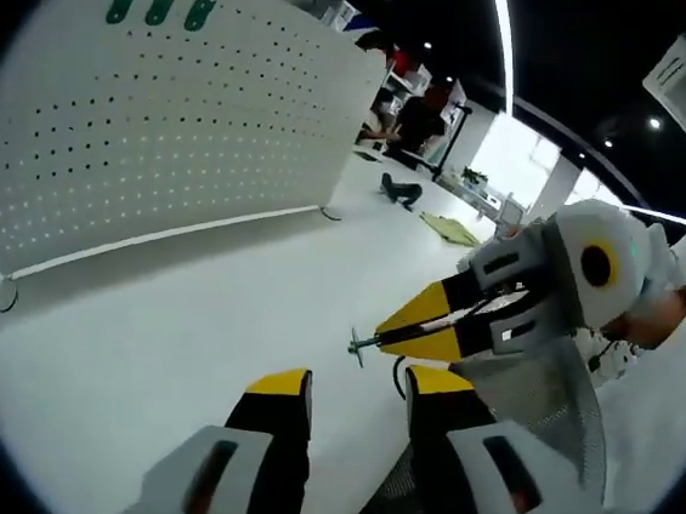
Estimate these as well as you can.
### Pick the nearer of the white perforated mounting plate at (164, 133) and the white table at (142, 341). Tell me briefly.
It's the white table.

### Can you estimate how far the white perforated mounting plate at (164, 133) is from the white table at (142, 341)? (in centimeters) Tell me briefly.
About 24.4 centimeters apart.

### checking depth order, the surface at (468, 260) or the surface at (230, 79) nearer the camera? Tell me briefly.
I'd say the surface at (468, 260).

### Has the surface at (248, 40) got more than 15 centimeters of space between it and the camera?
yes

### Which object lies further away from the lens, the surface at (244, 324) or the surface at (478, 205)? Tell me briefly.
The surface at (478, 205) is the farther one.

